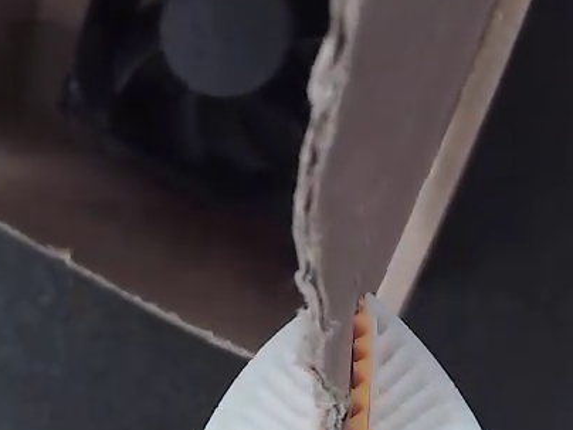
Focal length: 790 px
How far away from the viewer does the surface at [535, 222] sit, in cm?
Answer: ~23.8 centimetres
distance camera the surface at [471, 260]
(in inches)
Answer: ~9.7 inches
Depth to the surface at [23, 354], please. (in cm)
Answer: ~30.9 centimetres
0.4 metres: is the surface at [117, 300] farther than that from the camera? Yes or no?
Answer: No
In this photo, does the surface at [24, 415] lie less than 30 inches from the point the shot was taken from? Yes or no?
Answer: Yes
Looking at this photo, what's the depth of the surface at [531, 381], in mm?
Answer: ~248 millimetres
